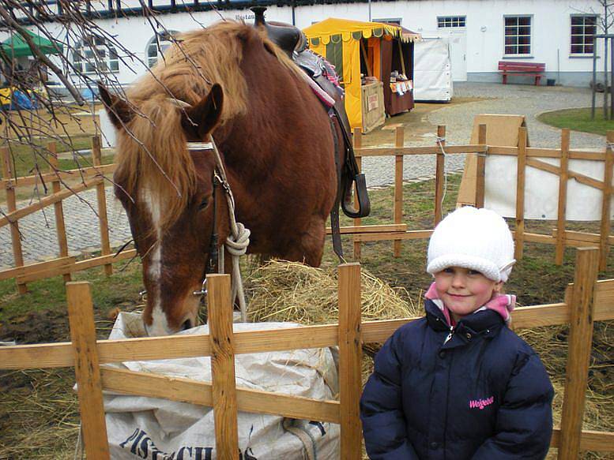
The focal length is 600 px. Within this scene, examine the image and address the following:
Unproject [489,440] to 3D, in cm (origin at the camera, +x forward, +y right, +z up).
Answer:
(181, 55, -63)

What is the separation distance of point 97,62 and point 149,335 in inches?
43.4

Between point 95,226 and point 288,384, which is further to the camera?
point 95,226

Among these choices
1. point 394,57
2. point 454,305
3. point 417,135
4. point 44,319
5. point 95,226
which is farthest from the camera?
point 394,57

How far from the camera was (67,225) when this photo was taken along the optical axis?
855 centimetres

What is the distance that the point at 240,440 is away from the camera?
2144 millimetres

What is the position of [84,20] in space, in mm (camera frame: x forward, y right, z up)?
(2076, -763, 723)

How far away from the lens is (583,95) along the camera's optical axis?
80.0 ft

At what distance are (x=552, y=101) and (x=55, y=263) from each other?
2100 cm

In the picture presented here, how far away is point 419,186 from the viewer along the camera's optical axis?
1013cm

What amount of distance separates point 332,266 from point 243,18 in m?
3.06

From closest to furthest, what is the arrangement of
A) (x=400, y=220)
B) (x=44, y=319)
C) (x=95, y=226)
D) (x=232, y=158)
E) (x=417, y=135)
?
(x=232, y=158) → (x=44, y=319) → (x=400, y=220) → (x=95, y=226) → (x=417, y=135)

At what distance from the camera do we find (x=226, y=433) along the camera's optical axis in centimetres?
207

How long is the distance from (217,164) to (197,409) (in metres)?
1.18

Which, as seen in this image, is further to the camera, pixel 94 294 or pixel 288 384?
pixel 94 294

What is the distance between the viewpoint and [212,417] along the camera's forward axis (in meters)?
2.14

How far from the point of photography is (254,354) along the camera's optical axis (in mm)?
2314

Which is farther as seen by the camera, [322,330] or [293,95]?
[293,95]

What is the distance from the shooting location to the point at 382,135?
16033mm

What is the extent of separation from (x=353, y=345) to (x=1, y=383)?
10.1 feet

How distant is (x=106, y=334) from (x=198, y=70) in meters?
2.73

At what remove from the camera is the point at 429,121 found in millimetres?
18456

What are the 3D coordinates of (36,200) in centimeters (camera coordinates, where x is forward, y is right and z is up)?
(765, -342, 38)
